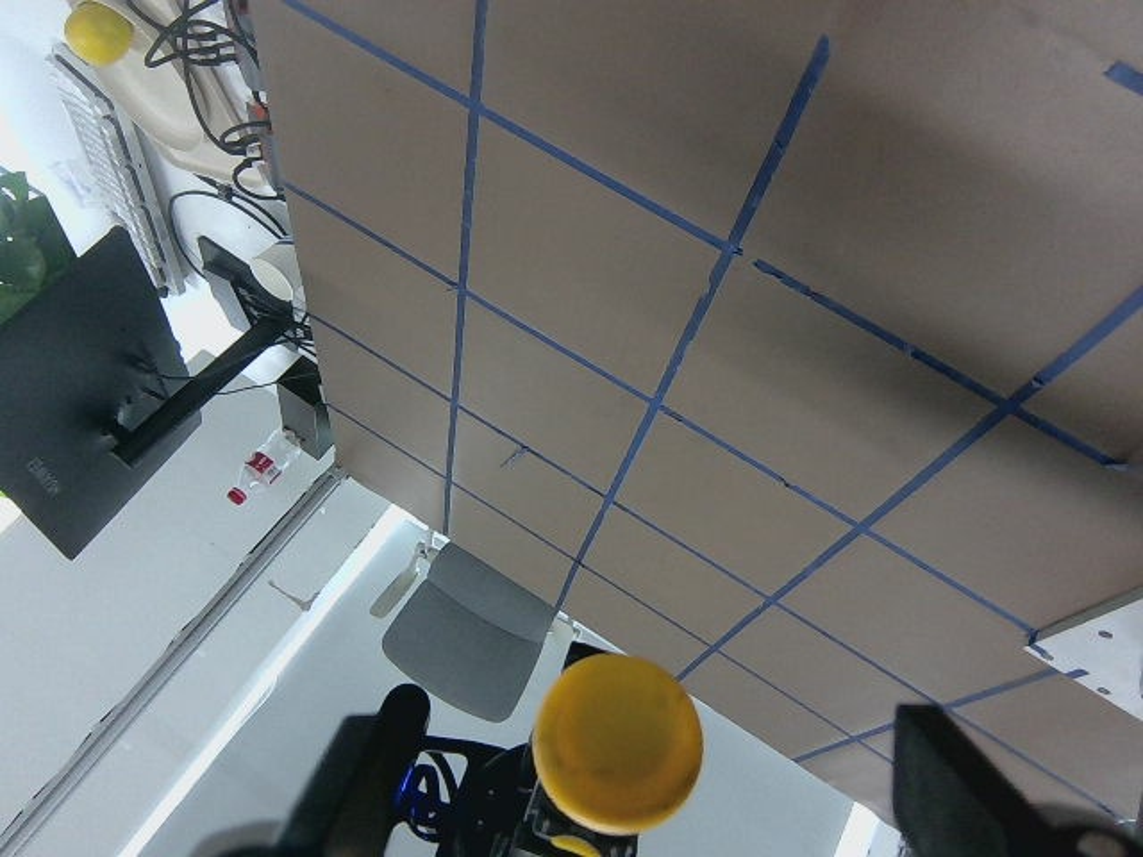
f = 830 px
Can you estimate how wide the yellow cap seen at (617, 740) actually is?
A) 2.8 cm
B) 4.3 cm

B

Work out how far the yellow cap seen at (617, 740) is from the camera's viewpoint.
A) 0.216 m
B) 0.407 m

A

